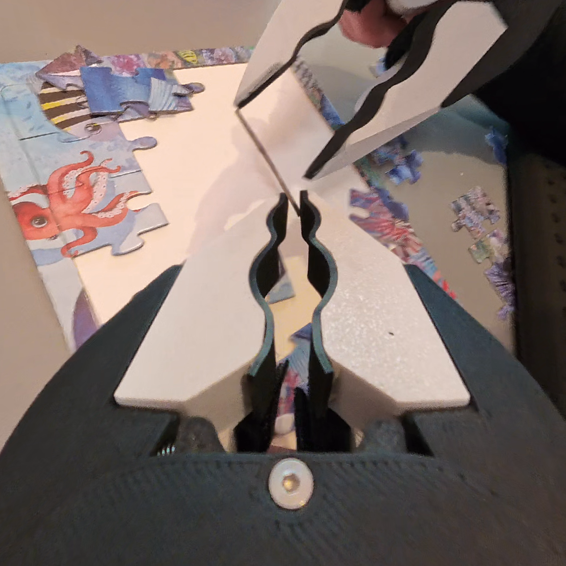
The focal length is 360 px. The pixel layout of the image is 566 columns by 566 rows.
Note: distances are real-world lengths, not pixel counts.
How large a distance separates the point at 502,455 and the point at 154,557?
0.051 m

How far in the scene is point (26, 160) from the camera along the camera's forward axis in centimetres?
17.5

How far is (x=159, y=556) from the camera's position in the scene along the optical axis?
4.9cm

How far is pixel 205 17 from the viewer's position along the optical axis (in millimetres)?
244

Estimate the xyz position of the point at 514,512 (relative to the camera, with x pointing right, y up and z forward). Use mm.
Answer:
(30, -29, 50)

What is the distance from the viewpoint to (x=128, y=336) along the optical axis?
0.079 metres

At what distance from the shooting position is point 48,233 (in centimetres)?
17.1

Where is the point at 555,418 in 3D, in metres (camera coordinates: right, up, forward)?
(0.046, -0.022, 0.063)

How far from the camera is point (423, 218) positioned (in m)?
0.264

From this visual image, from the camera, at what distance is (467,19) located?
129 mm

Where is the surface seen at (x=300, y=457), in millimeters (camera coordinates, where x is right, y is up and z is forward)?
(3, -24, 56)

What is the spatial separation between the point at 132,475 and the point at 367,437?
0.115 feet

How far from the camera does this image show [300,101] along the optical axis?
0.829ft

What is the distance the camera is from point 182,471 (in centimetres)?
5.5
